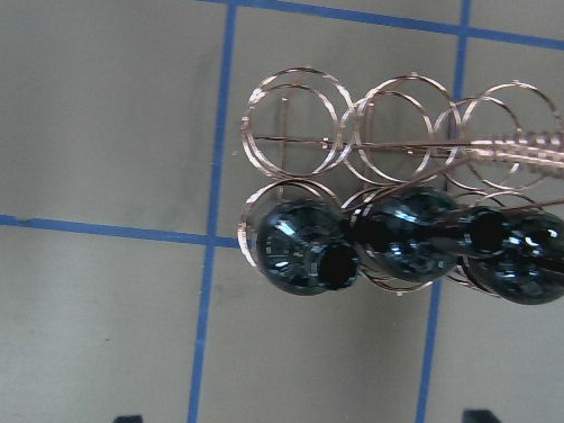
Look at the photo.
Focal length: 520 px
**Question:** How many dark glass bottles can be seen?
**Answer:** There are three dark glass bottles.

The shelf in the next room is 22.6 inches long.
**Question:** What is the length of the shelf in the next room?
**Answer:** The shelf in the next room is 22.6 inches long.

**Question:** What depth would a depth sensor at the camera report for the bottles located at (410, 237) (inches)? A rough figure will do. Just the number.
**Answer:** 14

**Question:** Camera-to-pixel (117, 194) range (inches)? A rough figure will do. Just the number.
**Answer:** 20

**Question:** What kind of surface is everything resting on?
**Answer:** A plain grey surface marked with blue lines

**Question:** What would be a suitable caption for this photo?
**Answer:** Dark bottles sit in a copper-coloured wire rack, seen from above.

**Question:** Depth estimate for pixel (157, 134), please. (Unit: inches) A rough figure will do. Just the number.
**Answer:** 20

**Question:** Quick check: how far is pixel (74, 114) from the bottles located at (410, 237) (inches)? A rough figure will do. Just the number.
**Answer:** 13

